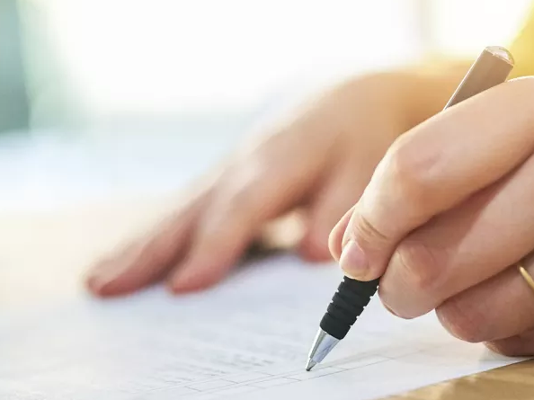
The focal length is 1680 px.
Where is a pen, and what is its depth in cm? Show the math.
Pixel: (366, 289)
Endpoints: (308, 369), (501, 49)
Span in the image = sqrt((501 - 308)**2 + (369 - 49)**2) = 374 px
True span ~ 11.8 cm
Depth = focal length * true span / span in the image = 1680 * 11.8 / 374 = 53.0 cm
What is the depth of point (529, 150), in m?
0.506
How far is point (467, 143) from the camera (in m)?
0.494
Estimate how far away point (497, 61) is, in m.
0.534
